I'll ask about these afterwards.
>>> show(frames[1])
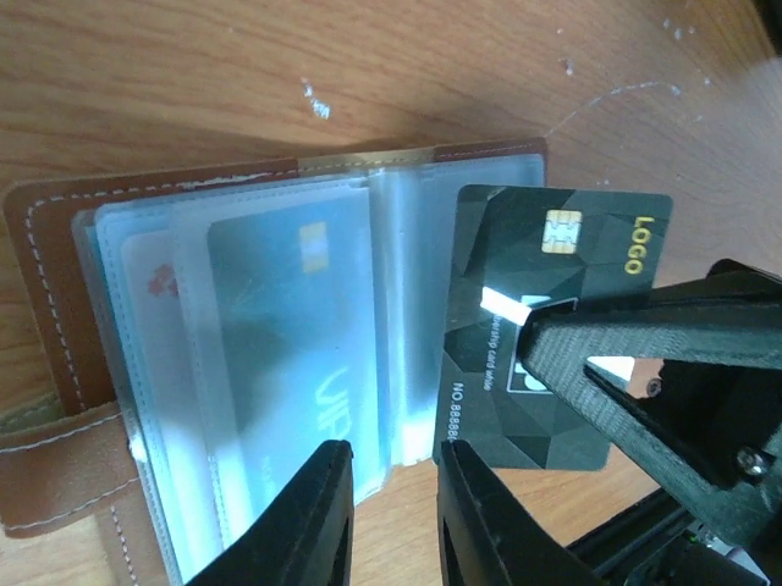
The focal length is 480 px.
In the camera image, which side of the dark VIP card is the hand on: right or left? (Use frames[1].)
Left
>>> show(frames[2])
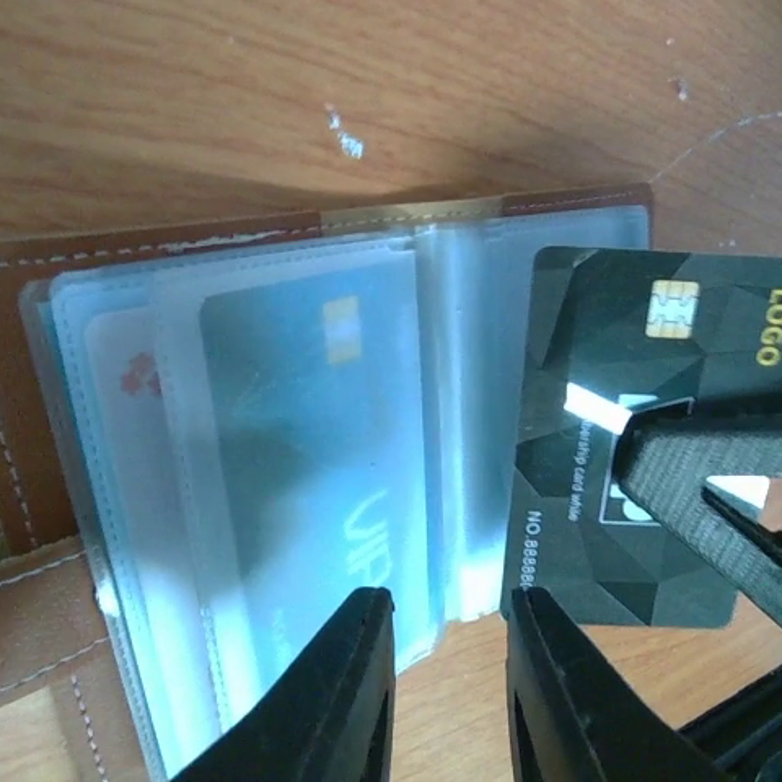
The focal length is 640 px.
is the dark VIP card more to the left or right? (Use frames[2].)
Right
